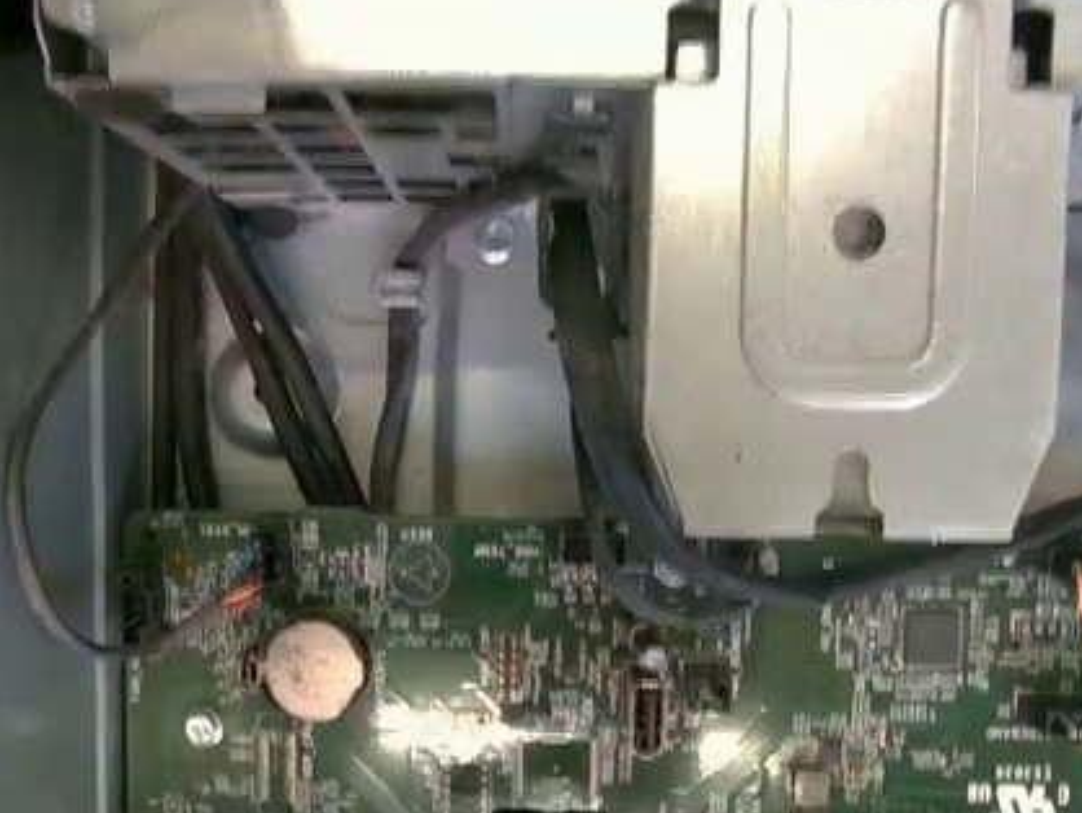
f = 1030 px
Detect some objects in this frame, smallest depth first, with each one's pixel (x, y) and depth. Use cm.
1. black cable: [524, 182], 16.9 cm
2. black cable: [231, 262], 20.7 cm
3. black cable: [185, 286], 21.8 cm
4. black cable: [164, 438], 22.0 cm

